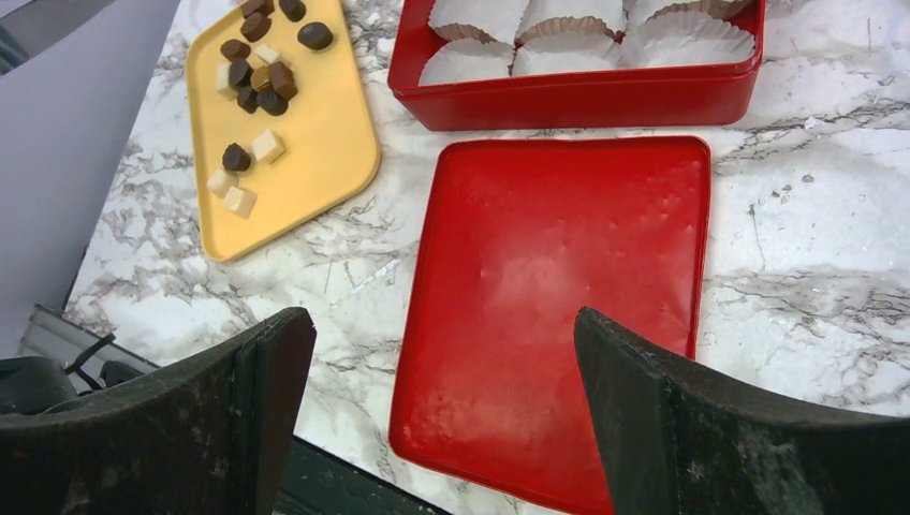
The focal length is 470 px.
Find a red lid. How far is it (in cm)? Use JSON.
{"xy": [567, 222], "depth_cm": 33.7}
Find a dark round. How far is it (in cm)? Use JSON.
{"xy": [313, 37], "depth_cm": 46.7}
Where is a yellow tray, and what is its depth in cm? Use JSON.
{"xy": [323, 171], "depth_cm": 44.6}
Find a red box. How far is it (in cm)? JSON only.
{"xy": [693, 96], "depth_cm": 28.3}
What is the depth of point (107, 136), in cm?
63.0
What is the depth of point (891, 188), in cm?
26.5
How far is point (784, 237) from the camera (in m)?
0.281
